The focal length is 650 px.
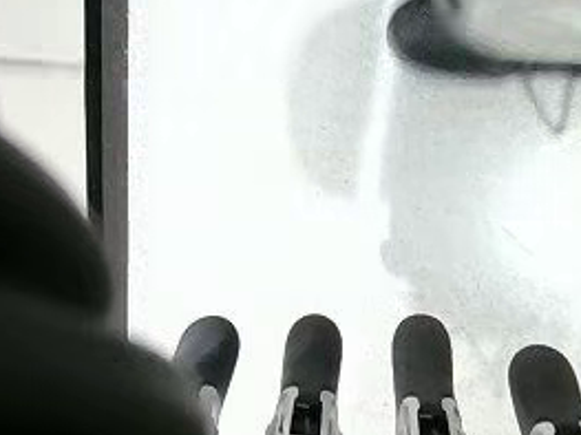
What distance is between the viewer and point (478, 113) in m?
0.526

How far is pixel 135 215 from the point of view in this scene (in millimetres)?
610

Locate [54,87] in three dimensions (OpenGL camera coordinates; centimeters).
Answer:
(-16.8, 9.0, -49.3)

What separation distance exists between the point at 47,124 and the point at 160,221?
0.148 metres

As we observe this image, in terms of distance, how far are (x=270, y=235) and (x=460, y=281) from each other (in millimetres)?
172

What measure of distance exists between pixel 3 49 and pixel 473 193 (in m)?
0.353

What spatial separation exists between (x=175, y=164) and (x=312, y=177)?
0.408ft

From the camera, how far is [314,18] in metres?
0.557

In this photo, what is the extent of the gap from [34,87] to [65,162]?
0.058m

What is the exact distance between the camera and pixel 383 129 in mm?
553

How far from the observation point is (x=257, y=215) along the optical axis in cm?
59.3

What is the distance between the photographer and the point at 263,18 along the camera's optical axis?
22.41 inches

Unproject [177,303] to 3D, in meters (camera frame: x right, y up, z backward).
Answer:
(-0.107, -0.081, -0.615)

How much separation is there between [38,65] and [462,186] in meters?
0.326

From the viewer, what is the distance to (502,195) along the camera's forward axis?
52.5 centimetres

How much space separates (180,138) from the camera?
1.966ft

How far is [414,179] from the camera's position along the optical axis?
0.550 m

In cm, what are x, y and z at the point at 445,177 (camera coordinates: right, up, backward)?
(12.6, 3.1, -54.1)
